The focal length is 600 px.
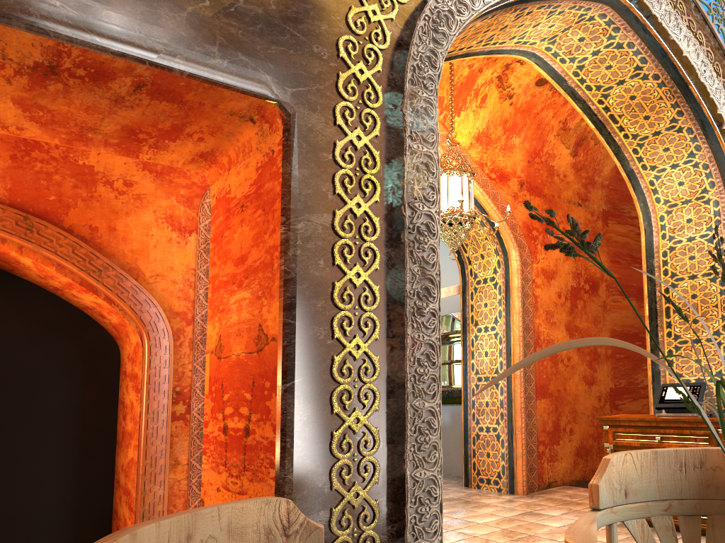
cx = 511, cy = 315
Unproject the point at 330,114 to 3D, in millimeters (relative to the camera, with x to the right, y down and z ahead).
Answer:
(-866, -960, 2894)

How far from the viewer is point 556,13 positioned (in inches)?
185

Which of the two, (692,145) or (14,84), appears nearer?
(14,84)

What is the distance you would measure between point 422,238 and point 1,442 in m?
4.47

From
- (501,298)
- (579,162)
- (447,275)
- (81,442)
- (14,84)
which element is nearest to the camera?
(14,84)

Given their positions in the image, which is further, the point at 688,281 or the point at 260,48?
the point at 688,281

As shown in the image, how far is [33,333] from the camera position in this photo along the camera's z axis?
17.1ft

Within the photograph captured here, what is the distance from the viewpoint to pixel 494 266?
832cm

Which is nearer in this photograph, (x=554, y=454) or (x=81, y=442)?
(x=81, y=442)

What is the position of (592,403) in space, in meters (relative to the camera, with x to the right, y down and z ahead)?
(1.27, 1.31, 8.87)

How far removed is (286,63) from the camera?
2768mm

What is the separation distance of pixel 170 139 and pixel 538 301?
570 centimetres

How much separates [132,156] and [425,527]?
2.54m

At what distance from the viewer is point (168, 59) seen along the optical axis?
243 cm

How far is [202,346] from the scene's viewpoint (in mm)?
5354

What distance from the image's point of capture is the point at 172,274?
5.27 metres

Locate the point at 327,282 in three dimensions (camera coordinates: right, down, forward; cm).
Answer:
(-84, -15, 279)

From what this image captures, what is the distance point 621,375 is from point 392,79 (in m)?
7.04

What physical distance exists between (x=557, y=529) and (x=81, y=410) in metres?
4.50

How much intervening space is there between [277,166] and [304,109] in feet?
0.96

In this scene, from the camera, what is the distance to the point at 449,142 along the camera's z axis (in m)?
6.34

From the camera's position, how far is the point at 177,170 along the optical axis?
538 cm

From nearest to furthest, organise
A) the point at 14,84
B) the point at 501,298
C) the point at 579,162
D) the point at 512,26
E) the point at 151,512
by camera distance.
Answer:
1. the point at 14,84
2. the point at 512,26
3. the point at 151,512
4. the point at 501,298
5. the point at 579,162
